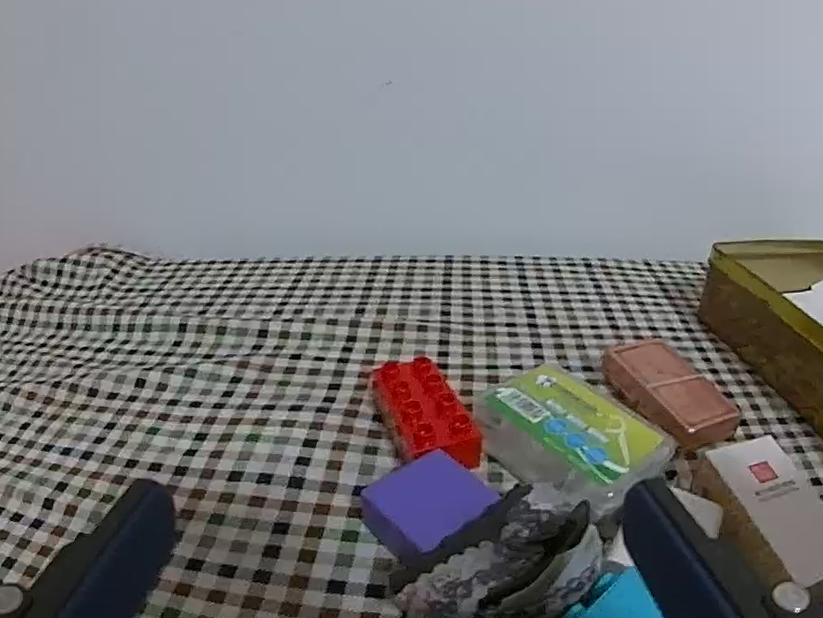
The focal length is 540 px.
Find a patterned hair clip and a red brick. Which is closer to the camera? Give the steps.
Patterned hair clip: at (501, 565), depth: about 15.1 cm
Red brick: at (426, 410), depth: about 23.6 cm
Depths: 15.1 < 23.6
Closer: patterned hair clip
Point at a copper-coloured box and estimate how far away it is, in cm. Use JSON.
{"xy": [670, 390], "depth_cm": 23.9}
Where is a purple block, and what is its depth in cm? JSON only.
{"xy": [430, 505], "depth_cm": 18.6}
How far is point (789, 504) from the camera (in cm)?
15.7
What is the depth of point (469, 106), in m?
0.377
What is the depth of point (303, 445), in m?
0.240
